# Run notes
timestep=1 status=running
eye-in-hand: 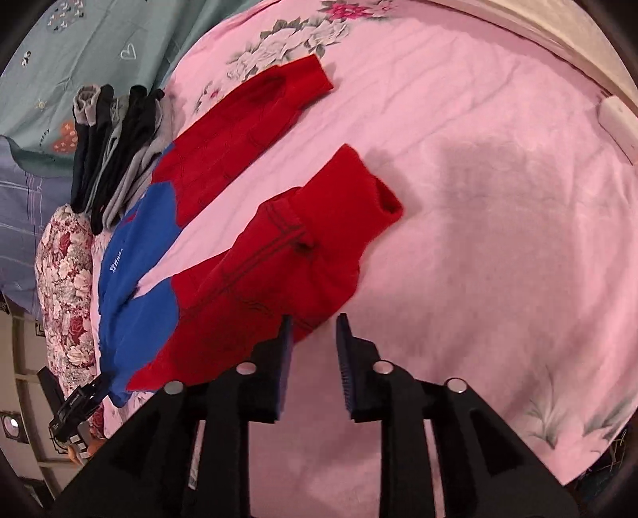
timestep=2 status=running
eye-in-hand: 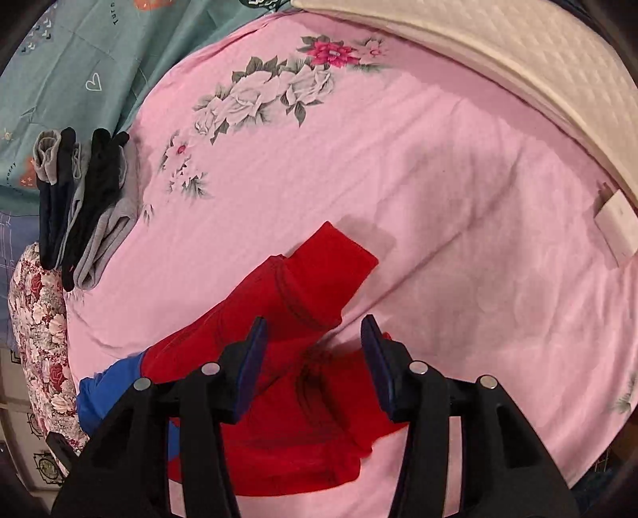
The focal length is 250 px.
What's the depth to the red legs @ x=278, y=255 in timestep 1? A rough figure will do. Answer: 13 cm
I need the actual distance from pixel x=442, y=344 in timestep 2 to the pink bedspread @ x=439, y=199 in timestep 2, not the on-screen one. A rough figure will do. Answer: 10 cm
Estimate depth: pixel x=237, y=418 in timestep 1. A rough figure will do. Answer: 5 cm
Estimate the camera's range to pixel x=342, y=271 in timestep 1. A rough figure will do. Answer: 13 cm
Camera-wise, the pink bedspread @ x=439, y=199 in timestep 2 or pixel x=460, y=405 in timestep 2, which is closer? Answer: pixel x=460, y=405 in timestep 2
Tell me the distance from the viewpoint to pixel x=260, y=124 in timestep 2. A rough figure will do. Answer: 24 cm
